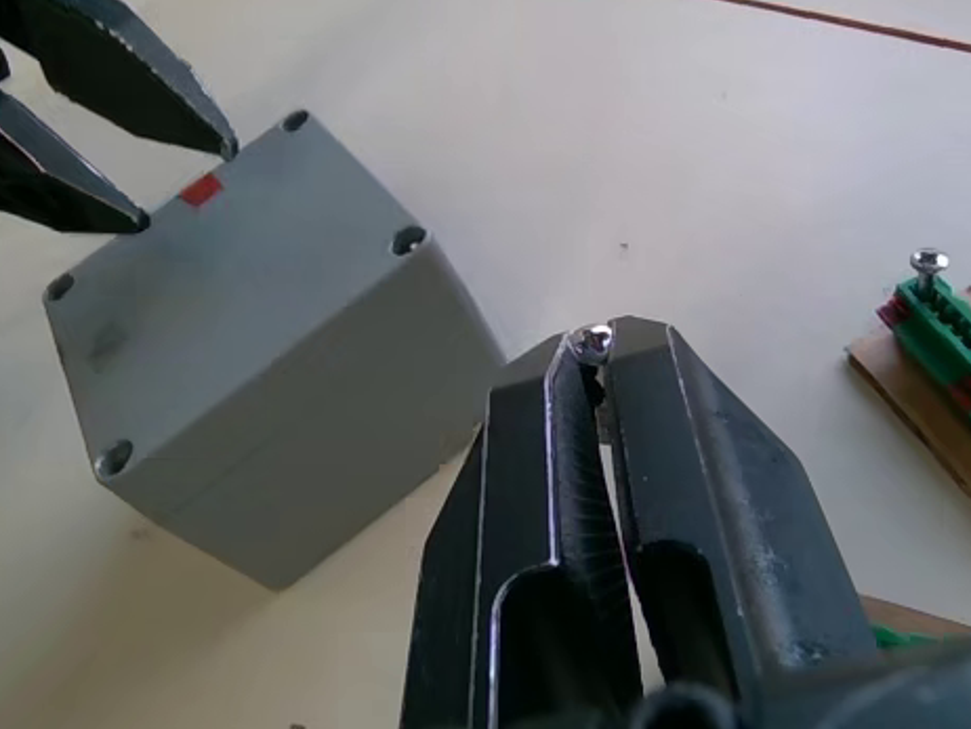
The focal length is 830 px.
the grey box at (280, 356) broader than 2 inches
Yep
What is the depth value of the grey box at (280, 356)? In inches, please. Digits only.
5.9
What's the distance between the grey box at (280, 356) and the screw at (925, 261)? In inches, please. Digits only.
4.9
